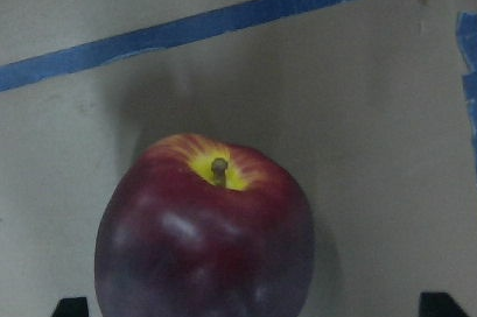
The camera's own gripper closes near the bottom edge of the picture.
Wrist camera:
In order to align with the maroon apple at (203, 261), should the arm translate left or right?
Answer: I'm going with left.
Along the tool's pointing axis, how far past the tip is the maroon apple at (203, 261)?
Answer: About 0.3 inches.
